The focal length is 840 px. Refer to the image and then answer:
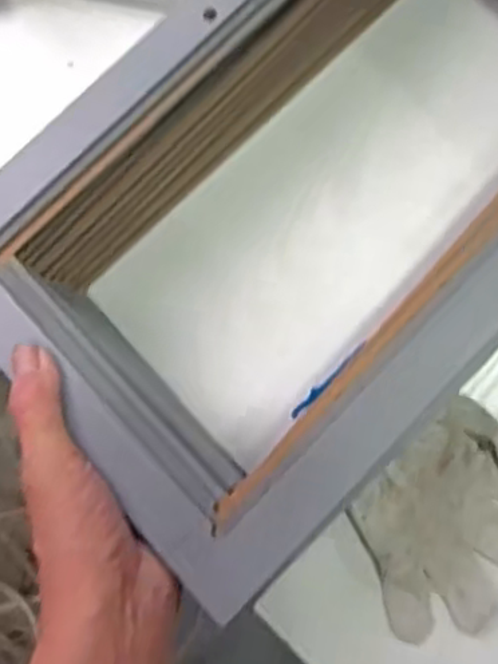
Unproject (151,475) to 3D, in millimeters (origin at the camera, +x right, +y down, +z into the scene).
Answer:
(-47, 69, 449)

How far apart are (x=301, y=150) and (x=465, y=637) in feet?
1.05

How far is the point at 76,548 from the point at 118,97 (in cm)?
23.4

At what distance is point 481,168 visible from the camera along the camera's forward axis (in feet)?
1.82

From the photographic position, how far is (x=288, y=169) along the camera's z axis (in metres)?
0.56

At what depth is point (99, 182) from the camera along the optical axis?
0.50 meters

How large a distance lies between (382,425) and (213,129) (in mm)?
231

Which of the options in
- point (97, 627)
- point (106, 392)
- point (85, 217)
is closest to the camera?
point (97, 627)

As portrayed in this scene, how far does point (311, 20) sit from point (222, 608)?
0.35 meters

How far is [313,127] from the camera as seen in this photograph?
0.56 m

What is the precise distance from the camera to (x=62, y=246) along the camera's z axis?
0.53 m

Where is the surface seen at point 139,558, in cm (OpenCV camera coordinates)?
(-5.0, 10.4, 43.2)

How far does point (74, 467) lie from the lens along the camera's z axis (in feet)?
1.42

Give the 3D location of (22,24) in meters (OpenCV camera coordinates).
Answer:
(-0.169, -0.228, 0.610)

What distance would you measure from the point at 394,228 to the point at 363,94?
10.2 centimetres

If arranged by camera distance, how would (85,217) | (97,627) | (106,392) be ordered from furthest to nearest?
(85,217), (106,392), (97,627)

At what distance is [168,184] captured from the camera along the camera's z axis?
552mm

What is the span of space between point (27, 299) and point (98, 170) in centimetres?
8.4

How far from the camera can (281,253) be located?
1.805 ft

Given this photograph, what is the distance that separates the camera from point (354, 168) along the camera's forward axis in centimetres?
56.1

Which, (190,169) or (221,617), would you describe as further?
(190,169)

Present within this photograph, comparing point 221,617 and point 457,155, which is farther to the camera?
point 457,155
